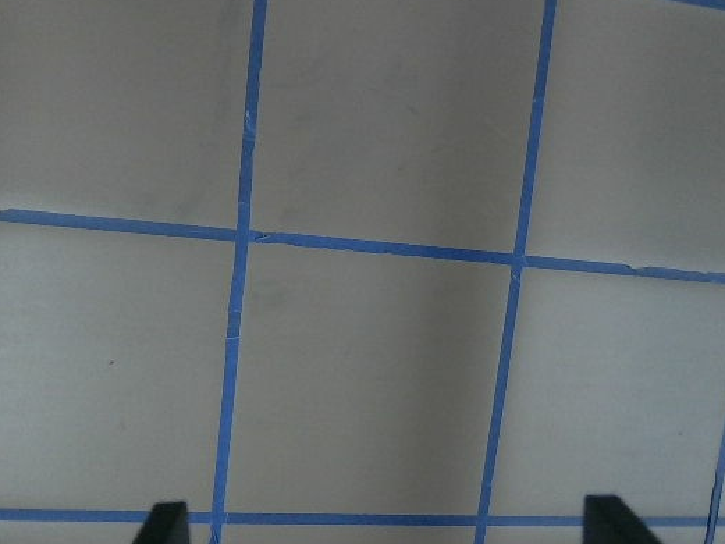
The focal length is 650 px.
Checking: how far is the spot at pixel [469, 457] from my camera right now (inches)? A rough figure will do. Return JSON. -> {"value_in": 23}
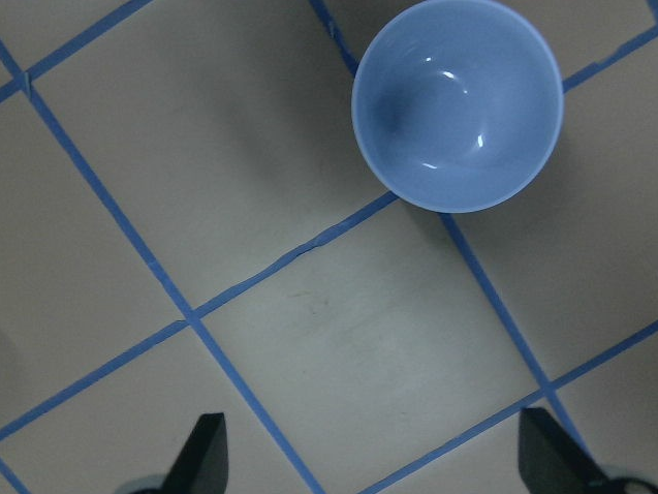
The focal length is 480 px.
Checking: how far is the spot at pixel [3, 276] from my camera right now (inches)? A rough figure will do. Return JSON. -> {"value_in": 16}
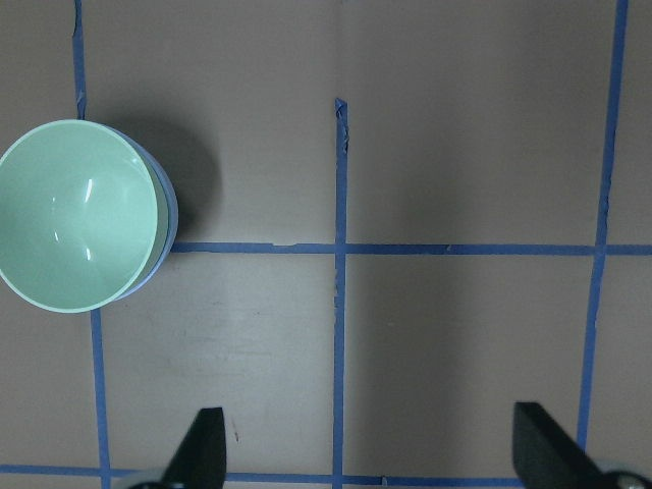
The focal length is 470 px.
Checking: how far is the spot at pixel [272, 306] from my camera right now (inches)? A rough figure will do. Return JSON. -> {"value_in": 18}
